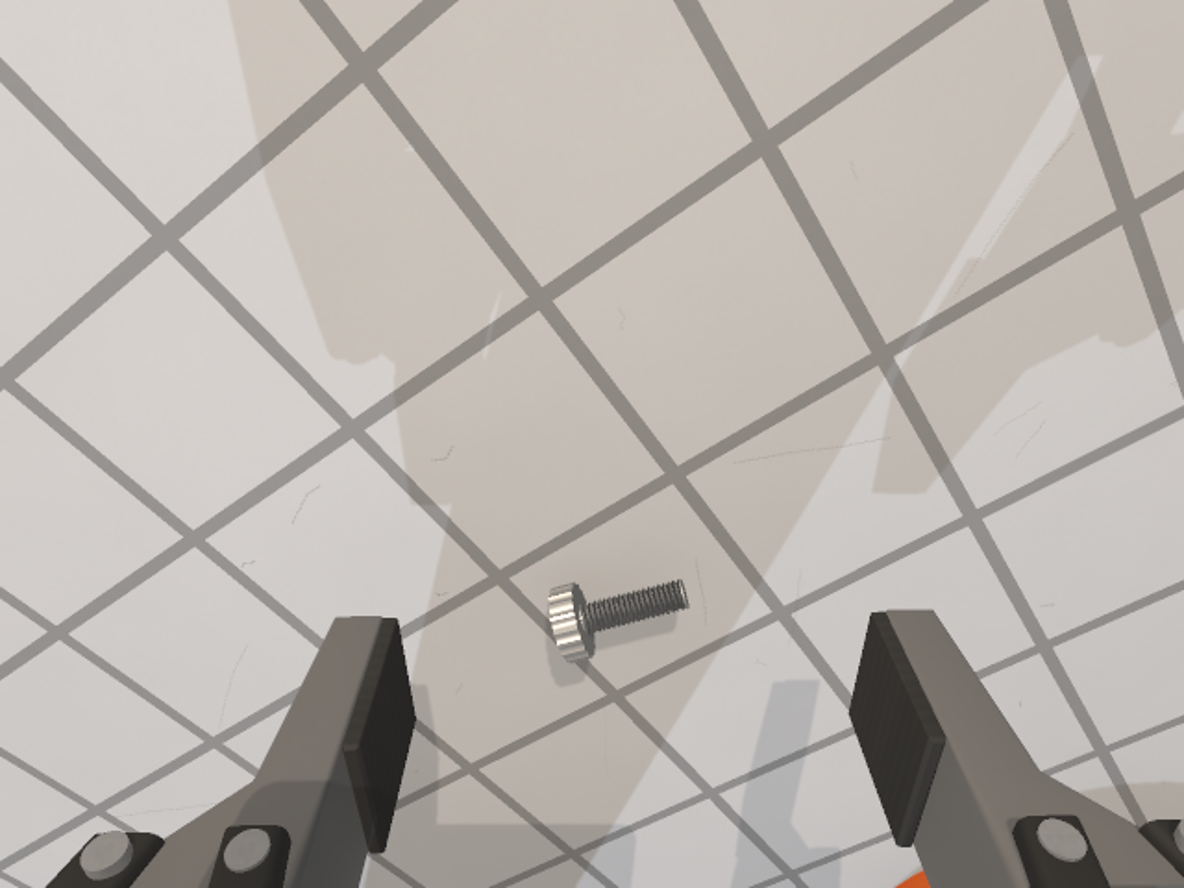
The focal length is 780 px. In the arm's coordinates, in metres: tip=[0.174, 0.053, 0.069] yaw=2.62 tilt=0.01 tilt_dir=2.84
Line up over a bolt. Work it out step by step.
Bolt: at (605, 615)
Where the gripper would land: (623, 552)
Gap right in the picture: about -0.004 m
Gap up in the picture: about -0.008 m
Picture right, in the arm's axes = (cos(yaw), sin(yaw)) = (cos(2.62), sin(2.62)) = (-0.867, 0.498)
Picture up, in the arm's axes = (-sin(yaw), cos(yaw)) = (-0.498, -0.867)
Move = gap right * picture right + gap up * picture up = -0.004 * (-0.867, 0.498) + (-0.008) * (-0.498, -0.867) = (0.007, 0.005) m
Target = tip + move = (0.174, 0.053) + (0.007, 0.005) = (0.181, 0.058) m
Length of the move = sqrt(0.007^2 + 0.005^2) = 0.009 m
Lined up before the move (within 0.02 m)? 0.009 < 0.02, so yes
